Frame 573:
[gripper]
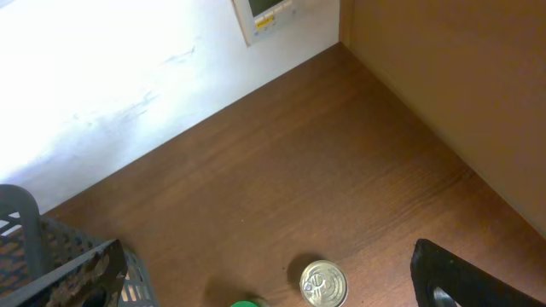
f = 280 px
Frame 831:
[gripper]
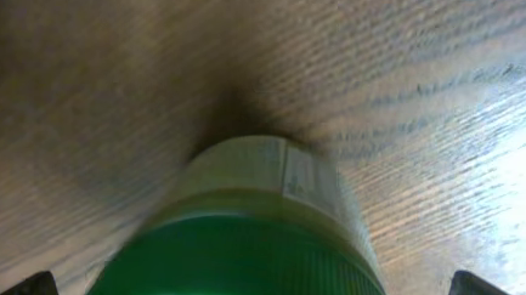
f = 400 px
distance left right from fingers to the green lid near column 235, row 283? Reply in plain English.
About 0.3 cm left, I think.
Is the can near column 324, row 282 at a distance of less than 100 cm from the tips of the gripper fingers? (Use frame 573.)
Yes
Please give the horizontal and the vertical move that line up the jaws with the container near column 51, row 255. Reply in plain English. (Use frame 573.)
Shift 24.0 cm left and 15.5 cm down.
